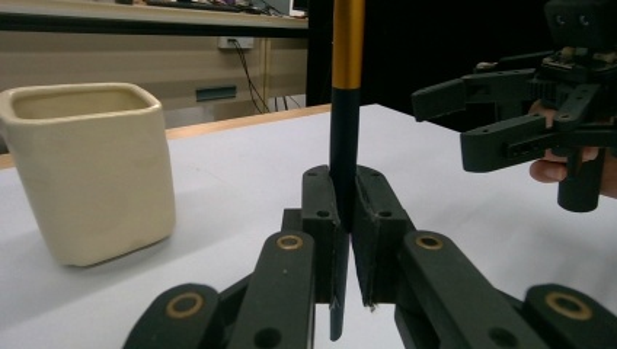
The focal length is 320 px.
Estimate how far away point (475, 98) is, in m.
0.24
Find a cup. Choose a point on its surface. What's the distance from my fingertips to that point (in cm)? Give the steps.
Where the fingertips would meet: pixel (335, 195), depth ≈ 11.4 cm
Cup: pixel (82, 130), depth ≈ 17.6 cm
Ahead = object depth - fingertip depth = 17.6 - 11.4 = 6.2 cm
Right of the fingertips ≈ -13.7 cm
Down from the fingertips ≈ -3.2 cm
Total distance = √(ahead² + right² + down²) = √(6.2² + (-13.7)² + (-3.2)²) = 15.4 cm
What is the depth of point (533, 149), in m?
0.16
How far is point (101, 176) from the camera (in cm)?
19.2
